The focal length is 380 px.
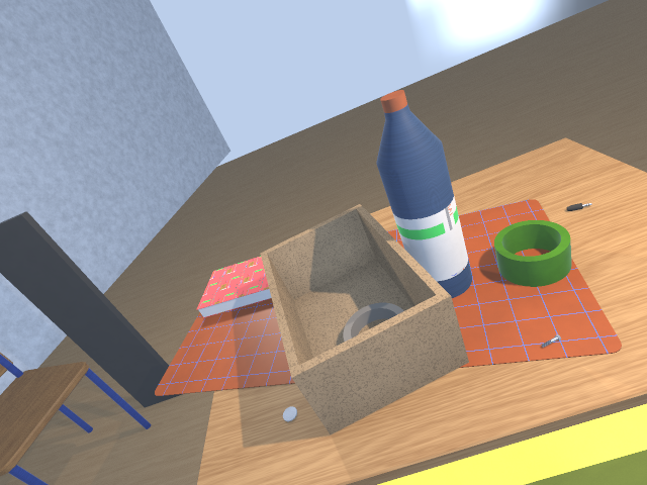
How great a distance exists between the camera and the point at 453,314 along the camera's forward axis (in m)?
0.441

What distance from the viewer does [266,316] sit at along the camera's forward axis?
2.366ft

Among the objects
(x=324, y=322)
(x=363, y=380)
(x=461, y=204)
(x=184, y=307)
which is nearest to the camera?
(x=363, y=380)

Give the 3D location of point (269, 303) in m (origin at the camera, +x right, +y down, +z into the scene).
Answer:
(-0.107, 0.121, 0.751)

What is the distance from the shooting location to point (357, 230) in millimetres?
695

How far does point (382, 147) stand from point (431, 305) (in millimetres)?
210

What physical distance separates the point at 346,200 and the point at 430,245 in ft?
7.848

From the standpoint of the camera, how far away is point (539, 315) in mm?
503

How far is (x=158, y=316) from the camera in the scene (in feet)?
8.388

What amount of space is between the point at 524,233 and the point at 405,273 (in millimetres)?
213

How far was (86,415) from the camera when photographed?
201.0cm

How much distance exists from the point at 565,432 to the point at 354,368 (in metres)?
0.255

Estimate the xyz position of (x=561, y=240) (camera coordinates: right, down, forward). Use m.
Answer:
(0.333, -0.002, 0.529)

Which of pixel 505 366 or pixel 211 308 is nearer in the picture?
pixel 505 366

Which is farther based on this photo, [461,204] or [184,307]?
[184,307]

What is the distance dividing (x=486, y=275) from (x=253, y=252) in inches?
91.75

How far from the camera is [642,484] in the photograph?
204mm

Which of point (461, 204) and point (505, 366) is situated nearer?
point (505, 366)

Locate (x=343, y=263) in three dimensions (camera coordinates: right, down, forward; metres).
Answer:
(0.037, 0.039, 0.718)

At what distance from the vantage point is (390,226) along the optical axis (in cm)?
81.3

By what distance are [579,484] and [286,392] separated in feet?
1.375

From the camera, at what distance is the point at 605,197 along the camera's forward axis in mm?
639

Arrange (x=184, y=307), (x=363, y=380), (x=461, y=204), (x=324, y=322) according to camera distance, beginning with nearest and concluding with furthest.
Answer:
(x=363, y=380) < (x=324, y=322) < (x=461, y=204) < (x=184, y=307)
